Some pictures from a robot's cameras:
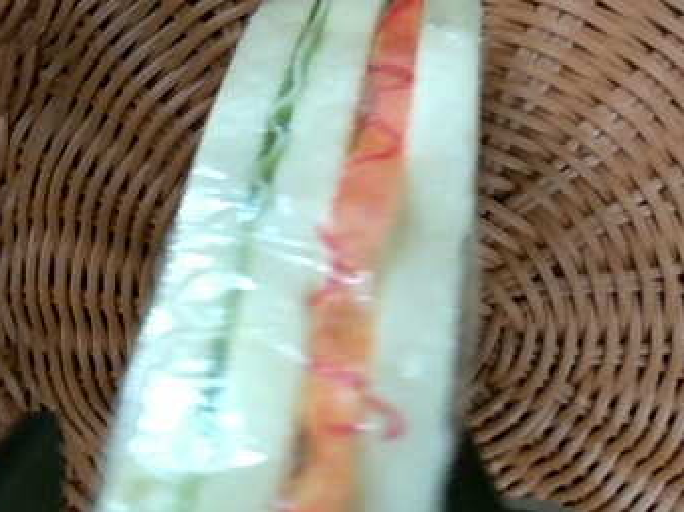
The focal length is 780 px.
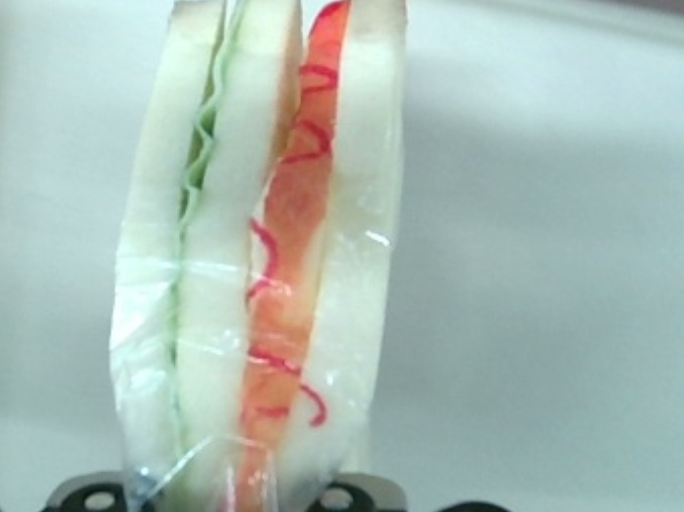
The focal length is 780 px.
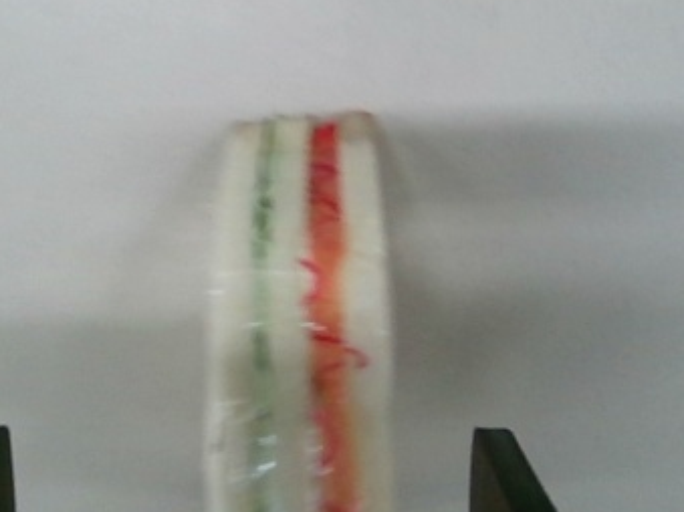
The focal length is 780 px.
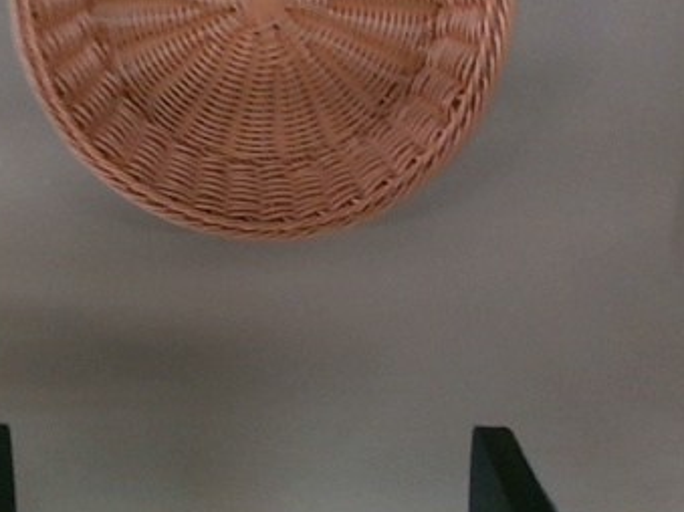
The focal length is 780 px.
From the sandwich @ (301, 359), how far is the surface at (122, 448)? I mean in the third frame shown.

12.9 cm.

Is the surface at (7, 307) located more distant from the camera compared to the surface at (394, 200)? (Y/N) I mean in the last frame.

Y.

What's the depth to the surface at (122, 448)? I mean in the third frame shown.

29.6 cm.

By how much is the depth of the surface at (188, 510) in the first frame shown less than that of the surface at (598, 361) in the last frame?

49.0 cm.

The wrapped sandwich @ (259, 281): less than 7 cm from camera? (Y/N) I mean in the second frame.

N.

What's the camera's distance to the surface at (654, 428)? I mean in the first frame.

20.2 cm.

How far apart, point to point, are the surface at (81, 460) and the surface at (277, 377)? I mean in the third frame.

13.5 cm.

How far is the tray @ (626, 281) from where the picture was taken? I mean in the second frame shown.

27.7 cm.

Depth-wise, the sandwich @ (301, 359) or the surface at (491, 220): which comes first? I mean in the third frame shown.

The sandwich @ (301, 359).

